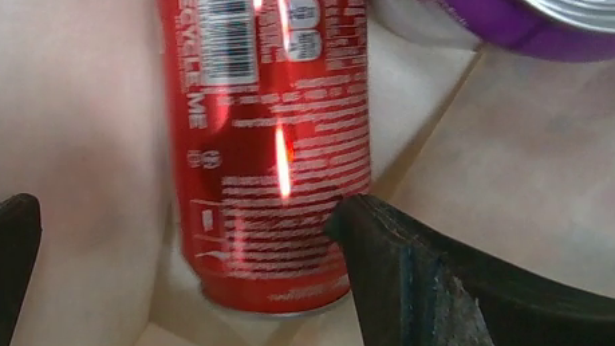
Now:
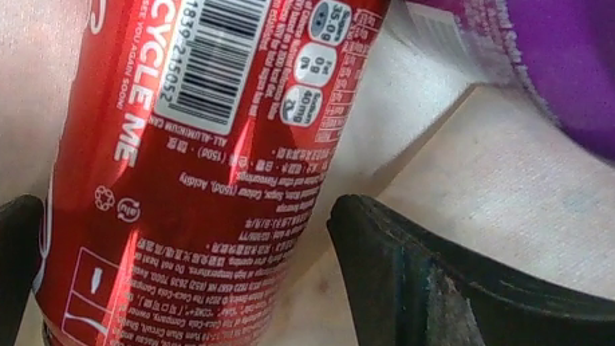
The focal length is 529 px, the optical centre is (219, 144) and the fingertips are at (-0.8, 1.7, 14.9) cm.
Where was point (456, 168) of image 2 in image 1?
[465, 130]
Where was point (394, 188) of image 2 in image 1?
[423, 158]
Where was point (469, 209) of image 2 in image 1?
[480, 161]
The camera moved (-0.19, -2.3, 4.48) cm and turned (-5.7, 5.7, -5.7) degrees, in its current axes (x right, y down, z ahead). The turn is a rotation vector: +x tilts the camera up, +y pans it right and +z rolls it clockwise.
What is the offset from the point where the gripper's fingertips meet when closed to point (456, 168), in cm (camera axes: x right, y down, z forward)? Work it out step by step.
Match in image 1: (465, 130)
Lens distortion: small
Corrected for the turn = (465, 130) rotated by (5.7, -5.7, 5.7) degrees = (407, 100)
Disparity in y = 100 - 168 = -68 px
Pixels from centre = 100 - 144 = -44 px
Depth = (focal length * move down - pixels from centre * move ahead) / disparity = (529 * (-2.3) - (-44) * 4.48) / (-68) = (-1216.7 - (-197.12)) / (-68) = -1019.58 / (-68) = 15.0 cm
Right of the camera = (x - centre x) * depth / focal length = (456 - 219) * 15.0 / 529 = 6.7 cm
Down from the camera = (y - centre y) * depth / focal length = (168 - 144) * 15.0 / 529 = 0.7 cm
From the fingertips = (right, down, depth) - fingertips = (6.7, 0.7, 15.0) - (-0.8, 1.7, 14.9) = (7.5, -1.0, 0.1) cm
Between the fingers? no
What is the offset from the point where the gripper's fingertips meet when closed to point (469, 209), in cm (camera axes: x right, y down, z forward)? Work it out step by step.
Match in image 1: (480, 161)
Lens distortion: small
Corrected for the turn = (480, 161) rotated by (5.7, -5.7, 5.7) degrees = (417, 131)
Disparity in y = 131 - 209 = -78 px
Pixels from centre = 131 - 144 = -13 px
Depth = (focal length * move down - pixels from centre * move ahead) / disparity = (529 * (-2.3) - (-13) * 4.48) / (-78) = (-1216.7 - (-58.24)) / (-78) = -1158.46 / (-78) = 14.9 cm
Right of the camera = (x - centre x) * depth / focal length = (469 - 219) * 14.9 / 529 = 7.0 cm
Down from the camera = (y - centre y) * depth / focal length = (209 - 144) * 14.9 / 529 = 1.8 cm
From the fingertips = (right, down, depth) - fingertips = (7.0, 1.8, 14.9) - (-0.8, 1.7, 14.9) = (7.8, 0.1, 0.0) cm
Between the fingers? no
